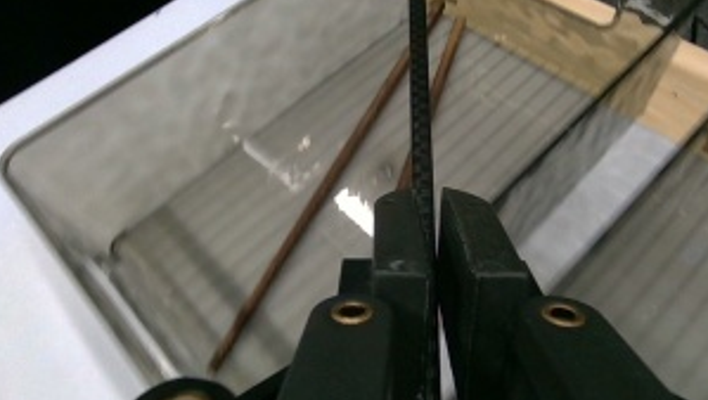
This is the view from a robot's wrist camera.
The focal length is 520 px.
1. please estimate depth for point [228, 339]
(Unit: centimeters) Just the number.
23.0
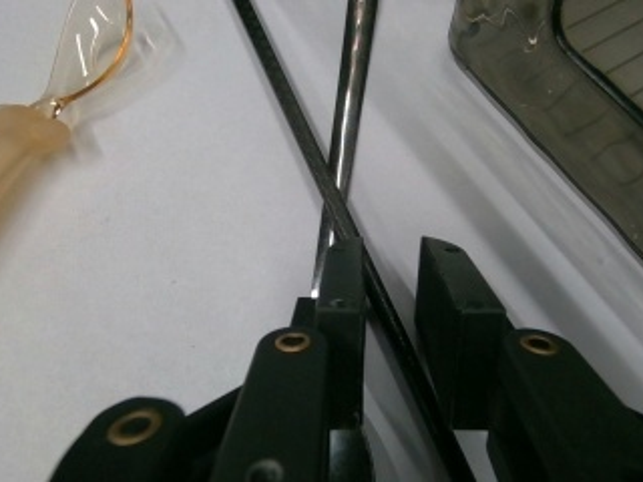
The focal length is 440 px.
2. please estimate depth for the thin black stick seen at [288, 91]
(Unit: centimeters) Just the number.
13.7
